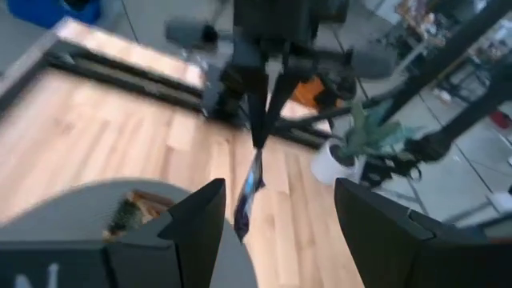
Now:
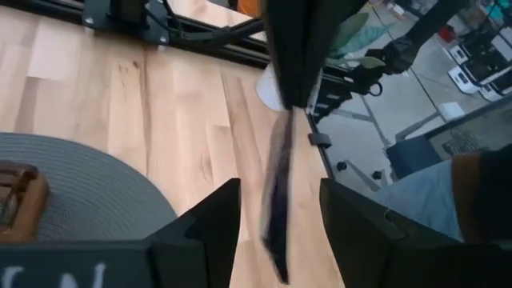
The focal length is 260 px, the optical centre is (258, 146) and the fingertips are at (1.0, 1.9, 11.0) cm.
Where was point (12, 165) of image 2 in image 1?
[165, 199]
